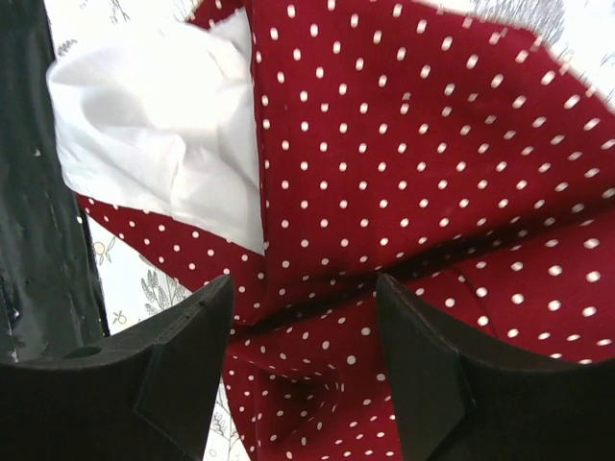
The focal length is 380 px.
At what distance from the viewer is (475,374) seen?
0.060 metres

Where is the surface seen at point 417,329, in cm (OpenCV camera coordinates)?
(2.7, 2.3, 9.2)

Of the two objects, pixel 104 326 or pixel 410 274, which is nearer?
pixel 410 274

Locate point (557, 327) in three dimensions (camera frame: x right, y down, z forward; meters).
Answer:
(0.090, 0.033, 0.135)

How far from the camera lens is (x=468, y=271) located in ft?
0.480

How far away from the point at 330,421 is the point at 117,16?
26.3 cm

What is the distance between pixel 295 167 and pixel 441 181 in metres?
0.063

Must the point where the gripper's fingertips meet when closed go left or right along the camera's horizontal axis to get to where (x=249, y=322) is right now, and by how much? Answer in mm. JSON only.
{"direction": "left", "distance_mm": 26}

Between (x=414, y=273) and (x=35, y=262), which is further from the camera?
(x=35, y=262)

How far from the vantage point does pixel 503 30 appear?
142 mm

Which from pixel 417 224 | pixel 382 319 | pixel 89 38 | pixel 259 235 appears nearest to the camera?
pixel 382 319

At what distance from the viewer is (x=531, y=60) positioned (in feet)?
0.456

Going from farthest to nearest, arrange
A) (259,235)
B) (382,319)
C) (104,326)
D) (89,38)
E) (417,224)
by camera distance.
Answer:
(104,326)
(89,38)
(259,235)
(417,224)
(382,319)

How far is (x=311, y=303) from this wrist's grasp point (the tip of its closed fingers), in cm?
3.0

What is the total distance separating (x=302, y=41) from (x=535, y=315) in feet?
0.464

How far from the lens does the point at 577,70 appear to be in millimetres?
243

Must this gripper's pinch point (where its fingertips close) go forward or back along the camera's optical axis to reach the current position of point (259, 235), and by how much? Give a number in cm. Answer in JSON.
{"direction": "forward", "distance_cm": 3.7}

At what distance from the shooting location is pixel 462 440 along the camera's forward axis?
6.8cm

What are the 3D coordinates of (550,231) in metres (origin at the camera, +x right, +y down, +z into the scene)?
(0.095, -0.001, 0.147)

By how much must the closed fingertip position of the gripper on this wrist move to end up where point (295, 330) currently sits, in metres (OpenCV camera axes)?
(-0.004, 0.023, 0.016)

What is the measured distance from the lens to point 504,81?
0.471 feet

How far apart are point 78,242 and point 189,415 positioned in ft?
0.688

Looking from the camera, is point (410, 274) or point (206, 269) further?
point (206, 269)

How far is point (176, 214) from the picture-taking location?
0.611 ft

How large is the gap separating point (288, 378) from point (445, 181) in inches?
4.57

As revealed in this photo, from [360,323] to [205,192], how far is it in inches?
3.72

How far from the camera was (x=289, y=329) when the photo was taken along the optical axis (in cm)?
16.8
